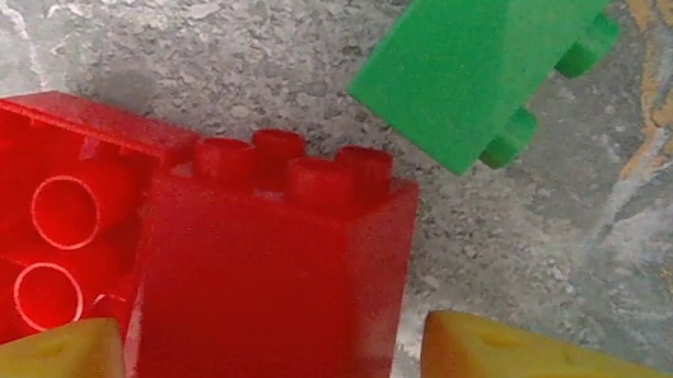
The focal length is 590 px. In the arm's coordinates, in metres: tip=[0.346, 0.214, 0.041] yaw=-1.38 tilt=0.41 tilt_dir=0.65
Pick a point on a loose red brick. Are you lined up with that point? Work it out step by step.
Loose red brick: at (272, 316)
Spot straight below the gripper: (273, 343)
Gap right in the image: about 0.002 m
Gap up in the image: about 0.008 m
Image right, in the arm's axes = (cos(yaw), sin(yaw)) = (cos(-1.38), sin(-1.38)) = (0.190, -0.982)
Image up, in the arm's axes = (-sin(yaw), cos(yaw)) = (0.982, 0.190)
Move = gap right * image right + gap up * image up = 0.002 * (0.190, -0.982) + 0.008 * (0.982, 0.190) = (0.008, 0.000) m
Goal = tip + move = (0.346, 0.214) + (0.008, 0.000) = (0.354, 0.214) m
Length of the move = sqrt(0.008^2 + 0.000^2) = 0.008 m
Lined up (within 0.02 m)? 0.008 < 0.02, so yes
